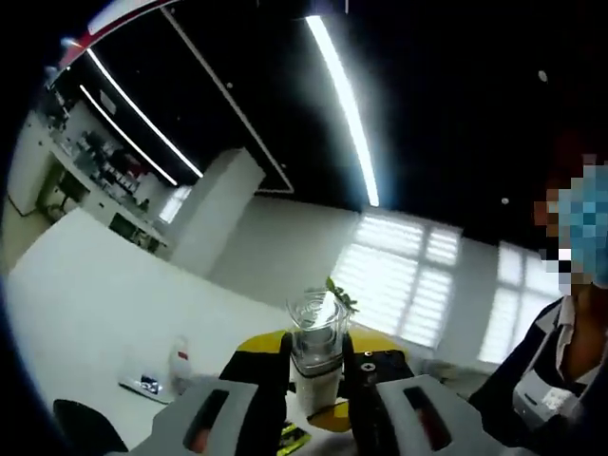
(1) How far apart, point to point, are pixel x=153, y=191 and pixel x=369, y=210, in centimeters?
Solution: 550.3 centimeters.
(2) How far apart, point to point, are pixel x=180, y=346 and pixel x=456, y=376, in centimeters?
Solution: 265.2 centimeters.
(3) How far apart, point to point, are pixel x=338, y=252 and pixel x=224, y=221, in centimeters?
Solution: 193.3 centimeters.
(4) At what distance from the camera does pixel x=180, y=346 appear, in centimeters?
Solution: 21.1 centimeters.
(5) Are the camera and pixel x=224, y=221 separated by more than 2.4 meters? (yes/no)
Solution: Yes.
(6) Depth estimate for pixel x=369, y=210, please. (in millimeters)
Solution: 3317 millimeters.
